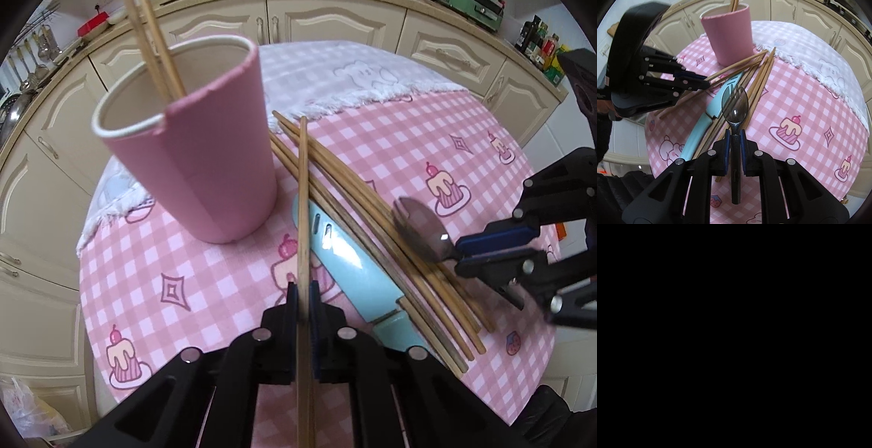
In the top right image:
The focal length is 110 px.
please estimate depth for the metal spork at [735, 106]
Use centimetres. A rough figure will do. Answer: approx. 13 cm
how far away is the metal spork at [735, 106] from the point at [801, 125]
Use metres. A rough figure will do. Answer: approx. 0.11 m
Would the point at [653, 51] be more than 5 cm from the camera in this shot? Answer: yes
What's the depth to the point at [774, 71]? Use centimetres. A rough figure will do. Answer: approx. 18 cm
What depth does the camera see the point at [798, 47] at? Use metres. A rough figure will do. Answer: approx. 0.19 m
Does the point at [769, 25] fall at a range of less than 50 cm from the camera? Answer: yes
